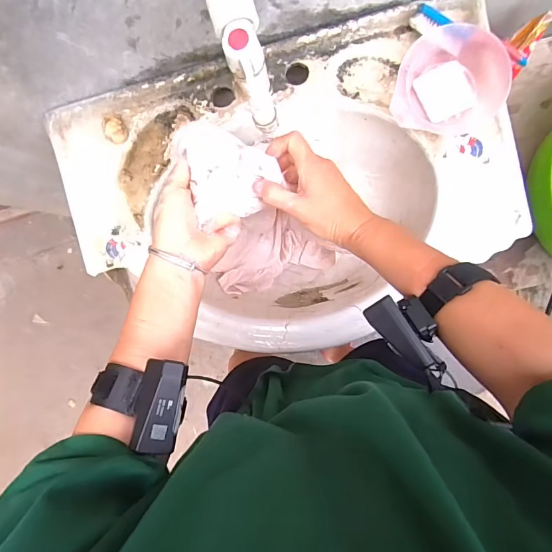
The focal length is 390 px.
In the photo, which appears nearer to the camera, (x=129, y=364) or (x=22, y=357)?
(x=129, y=364)

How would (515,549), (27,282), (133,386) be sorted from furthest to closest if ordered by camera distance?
(27,282)
(133,386)
(515,549)

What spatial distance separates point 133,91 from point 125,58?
2.37 inches

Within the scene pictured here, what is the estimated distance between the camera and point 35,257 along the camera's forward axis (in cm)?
139.2

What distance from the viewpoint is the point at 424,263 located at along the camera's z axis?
34.6 centimetres

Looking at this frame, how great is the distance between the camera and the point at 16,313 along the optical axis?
4.670ft

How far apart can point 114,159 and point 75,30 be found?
165mm

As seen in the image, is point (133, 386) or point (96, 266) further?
point (96, 266)

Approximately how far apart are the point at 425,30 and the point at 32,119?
1.743 feet

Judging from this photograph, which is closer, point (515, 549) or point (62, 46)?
point (515, 549)

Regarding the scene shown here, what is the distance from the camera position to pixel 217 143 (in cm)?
38.8

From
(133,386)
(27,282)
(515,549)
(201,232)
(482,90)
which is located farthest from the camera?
(27,282)

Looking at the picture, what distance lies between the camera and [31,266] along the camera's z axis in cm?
139.6

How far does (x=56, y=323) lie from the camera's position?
142.6 cm

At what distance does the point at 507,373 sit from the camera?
0.29 meters

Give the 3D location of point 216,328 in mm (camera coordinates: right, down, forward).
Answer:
(-83, 74, 538)

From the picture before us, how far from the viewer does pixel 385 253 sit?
14.19 inches

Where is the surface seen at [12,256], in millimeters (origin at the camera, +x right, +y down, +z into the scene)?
(-941, -70, 1379)

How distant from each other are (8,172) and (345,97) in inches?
25.10

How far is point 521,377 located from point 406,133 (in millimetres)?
361

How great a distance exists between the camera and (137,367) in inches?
12.85

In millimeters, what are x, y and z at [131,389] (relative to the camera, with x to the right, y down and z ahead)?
(-120, 94, 322)

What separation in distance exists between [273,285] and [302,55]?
33.2 centimetres
